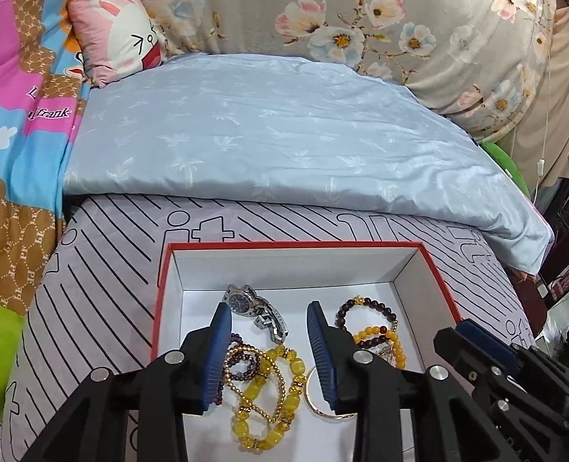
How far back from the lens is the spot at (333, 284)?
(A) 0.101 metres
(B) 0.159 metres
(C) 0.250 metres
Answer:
C
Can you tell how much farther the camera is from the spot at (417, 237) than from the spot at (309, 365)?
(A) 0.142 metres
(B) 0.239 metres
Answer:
A
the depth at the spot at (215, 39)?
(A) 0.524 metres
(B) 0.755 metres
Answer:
B
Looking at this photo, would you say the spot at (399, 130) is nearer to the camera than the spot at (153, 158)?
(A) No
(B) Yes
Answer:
A
